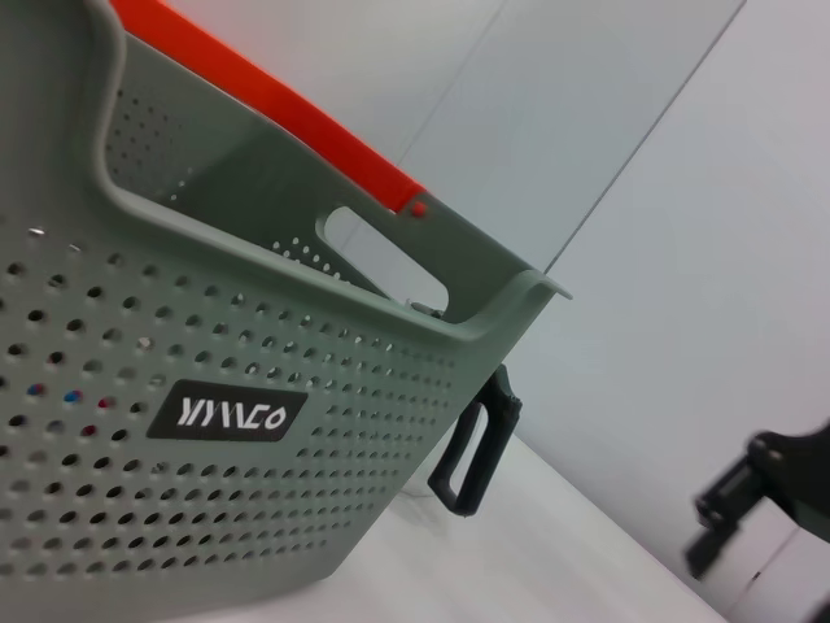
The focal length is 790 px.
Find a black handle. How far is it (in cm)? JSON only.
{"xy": [497, 399], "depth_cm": 53.9}
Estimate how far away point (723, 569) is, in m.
0.857
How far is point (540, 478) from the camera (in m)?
0.863
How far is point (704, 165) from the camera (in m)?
0.897
